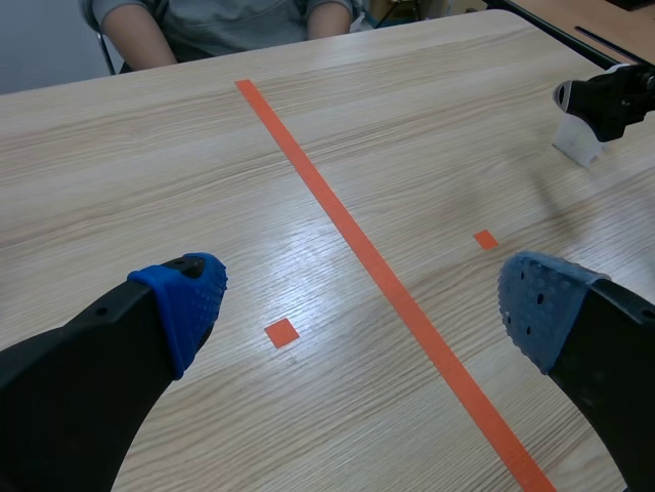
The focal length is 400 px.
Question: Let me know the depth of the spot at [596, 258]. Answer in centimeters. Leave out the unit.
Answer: 39.0

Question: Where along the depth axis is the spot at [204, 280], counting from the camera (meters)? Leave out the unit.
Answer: 0.104

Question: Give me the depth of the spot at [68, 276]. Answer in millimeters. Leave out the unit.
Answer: 318

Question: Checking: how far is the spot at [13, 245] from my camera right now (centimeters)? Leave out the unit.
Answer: 32.9

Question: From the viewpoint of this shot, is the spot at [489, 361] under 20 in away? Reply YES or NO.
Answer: YES

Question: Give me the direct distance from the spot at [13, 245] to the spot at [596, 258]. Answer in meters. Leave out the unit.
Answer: 0.525

